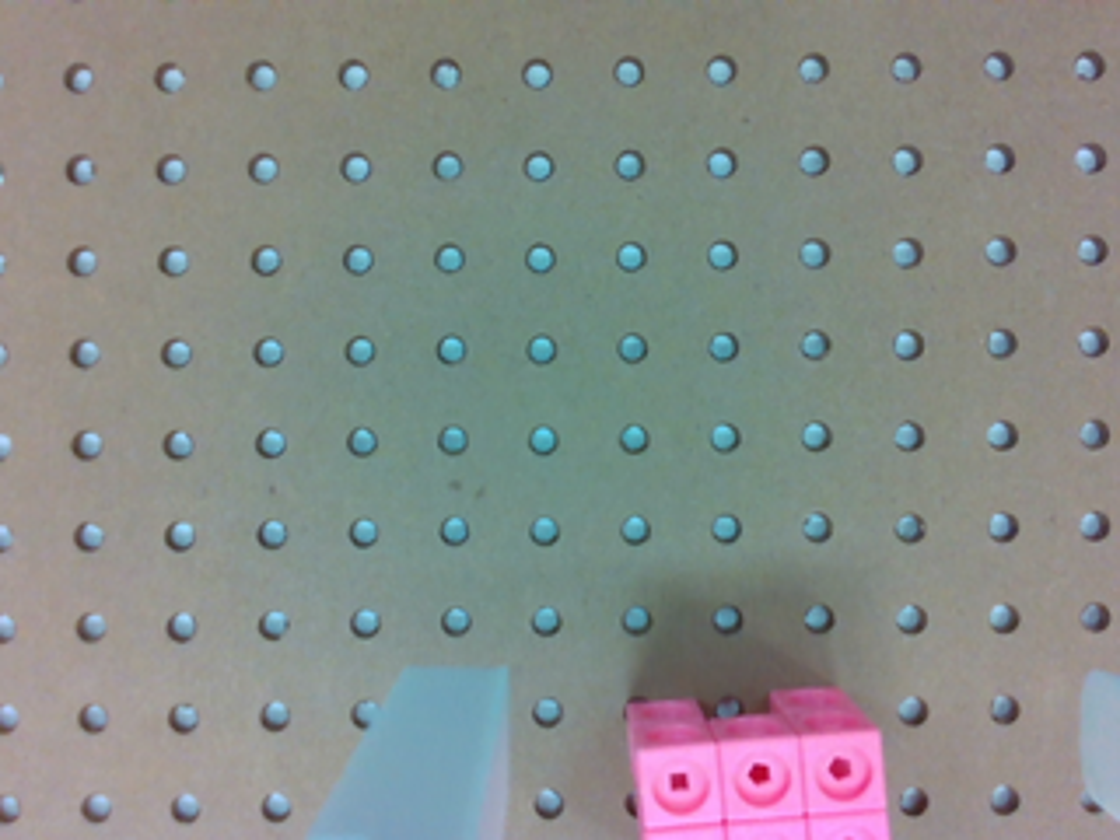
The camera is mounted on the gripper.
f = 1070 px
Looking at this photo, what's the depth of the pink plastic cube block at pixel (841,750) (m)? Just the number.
0.255
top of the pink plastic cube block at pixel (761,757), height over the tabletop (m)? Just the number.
0.038
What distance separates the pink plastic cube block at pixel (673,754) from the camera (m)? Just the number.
0.254
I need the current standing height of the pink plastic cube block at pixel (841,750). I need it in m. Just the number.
0.037
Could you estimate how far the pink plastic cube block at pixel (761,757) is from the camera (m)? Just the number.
0.255
